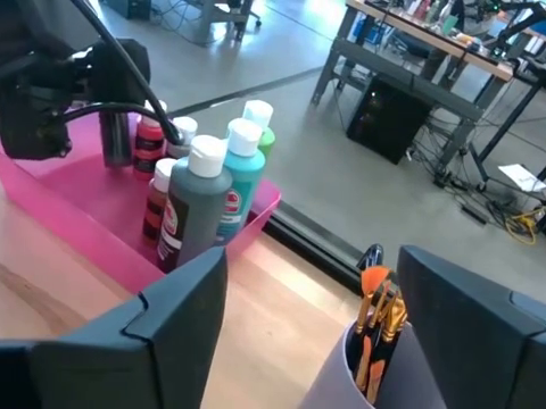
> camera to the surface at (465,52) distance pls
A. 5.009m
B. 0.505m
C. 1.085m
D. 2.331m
D. 2.331m
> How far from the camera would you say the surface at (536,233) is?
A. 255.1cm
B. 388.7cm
A. 255.1cm
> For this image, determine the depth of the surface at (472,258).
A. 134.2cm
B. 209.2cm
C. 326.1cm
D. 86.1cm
B. 209.2cm
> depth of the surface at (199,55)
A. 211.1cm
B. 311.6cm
B. 311.6cm
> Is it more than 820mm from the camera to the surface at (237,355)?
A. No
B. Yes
A. No
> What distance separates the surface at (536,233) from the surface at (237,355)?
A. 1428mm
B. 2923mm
B. 2923mm
